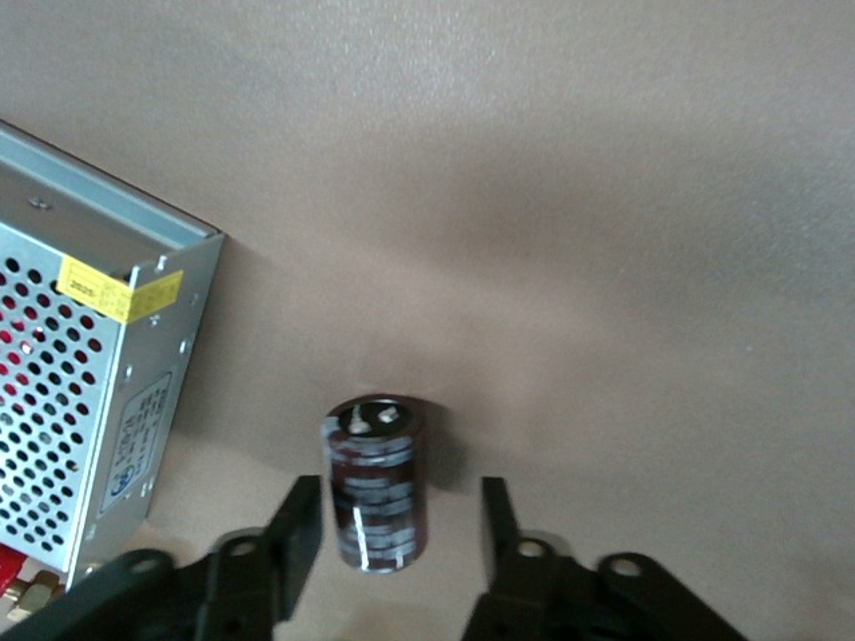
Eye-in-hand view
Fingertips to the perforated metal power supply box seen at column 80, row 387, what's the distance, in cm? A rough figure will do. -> 10 centimetres
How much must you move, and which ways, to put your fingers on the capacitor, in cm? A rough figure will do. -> left 0 centimetres; up 2 centimetres; back 2 centimetres
